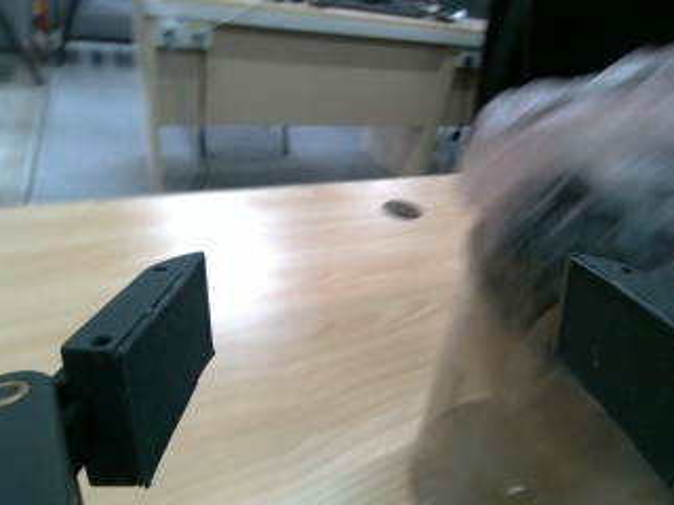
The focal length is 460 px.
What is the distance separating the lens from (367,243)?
1.609 ft

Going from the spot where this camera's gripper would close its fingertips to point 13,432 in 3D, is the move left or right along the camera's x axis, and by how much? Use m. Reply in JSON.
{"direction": "left", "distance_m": 0.050}

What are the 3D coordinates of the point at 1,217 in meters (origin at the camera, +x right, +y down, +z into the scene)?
(-0.316, -0.033, 0.428)

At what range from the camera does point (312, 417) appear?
0.298 m

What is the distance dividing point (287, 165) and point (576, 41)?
1.360 m

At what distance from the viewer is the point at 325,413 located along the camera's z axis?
302 mm

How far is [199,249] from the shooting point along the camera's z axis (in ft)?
1.419

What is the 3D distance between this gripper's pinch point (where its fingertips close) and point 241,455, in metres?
0.206

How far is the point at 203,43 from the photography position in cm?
147.7

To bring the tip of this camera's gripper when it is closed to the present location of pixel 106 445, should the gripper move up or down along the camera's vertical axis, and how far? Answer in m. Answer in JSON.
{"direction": "down", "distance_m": 0.022}

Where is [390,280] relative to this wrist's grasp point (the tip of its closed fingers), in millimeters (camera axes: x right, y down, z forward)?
(40, 21, 325)

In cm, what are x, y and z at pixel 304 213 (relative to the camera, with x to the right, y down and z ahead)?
(-3.7, -4.5, 52.3)

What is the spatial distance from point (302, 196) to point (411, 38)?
1.455 metres

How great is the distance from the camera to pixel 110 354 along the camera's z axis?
63mm

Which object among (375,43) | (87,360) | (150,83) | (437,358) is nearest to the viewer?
(87,360)

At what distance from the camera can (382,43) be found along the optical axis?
172.6cm

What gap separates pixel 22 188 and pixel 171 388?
1.985 m

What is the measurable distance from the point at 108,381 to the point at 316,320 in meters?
0.314

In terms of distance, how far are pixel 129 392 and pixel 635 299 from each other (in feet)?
0.266

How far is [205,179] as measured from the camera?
198.3 centimetres

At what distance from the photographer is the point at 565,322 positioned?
0.312ft

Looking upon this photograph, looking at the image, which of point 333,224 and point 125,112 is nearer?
point 333,224

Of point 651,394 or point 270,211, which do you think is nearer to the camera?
point 651,394

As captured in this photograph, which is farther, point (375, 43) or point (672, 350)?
point (375, 43)

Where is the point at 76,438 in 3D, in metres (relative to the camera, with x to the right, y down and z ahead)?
(-0.036, 0.026, 0.064)

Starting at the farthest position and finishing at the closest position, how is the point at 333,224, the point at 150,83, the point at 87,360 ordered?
the point at 150,83
the point at 333,224
the point at 87,360

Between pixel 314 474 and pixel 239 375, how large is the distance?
8.7cm
